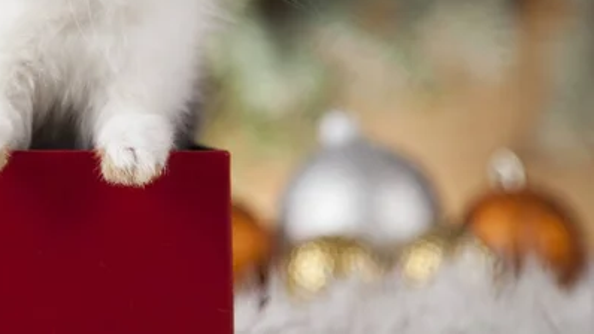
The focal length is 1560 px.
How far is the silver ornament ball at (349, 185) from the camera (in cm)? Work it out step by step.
Endpoints: (280, 204), (439, 204)
Actual size ≈ 7.3 cm
Size in pixels = 439 − 280 = 159 px
Distance from the camera = focal length × actual size / size in pixels = 1560 × 7.3 / 159 = 71.6 cm
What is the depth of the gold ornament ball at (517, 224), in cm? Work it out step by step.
Endpoints: (489, 176), (585, 261)
Actual size ≈ 6.0 cm
Size in pixels = √((585 − 489)² + (261 − 176)²) = 128 px
Distance from the camera = focal length × actual size / size in pixels = 1560 × 6.0 / 128 = 73.1 cm
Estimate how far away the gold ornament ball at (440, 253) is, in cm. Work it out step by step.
Endpoints: (397, 269), (487, 247)
Actual size ≈ 4.0 cm
Size in pixels = √((487 − 397)² + (269 − 247)²) = 93 px
Distance from the camera = focal length × actual size / size in pixels = 1560 × 4.0 / 93 = 67.1 cm
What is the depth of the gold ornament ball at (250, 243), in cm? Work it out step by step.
Endpoints: (236, 201), (238, 284)
Actual size ≈ 3.8 cm
Size in pixels = √((238 − 236)² + (284 − 201)²) = 83 px
Distance from the camera = focal length × actual size / size in pixels = 1560 × 3.8 / 83 = 71.4 cm
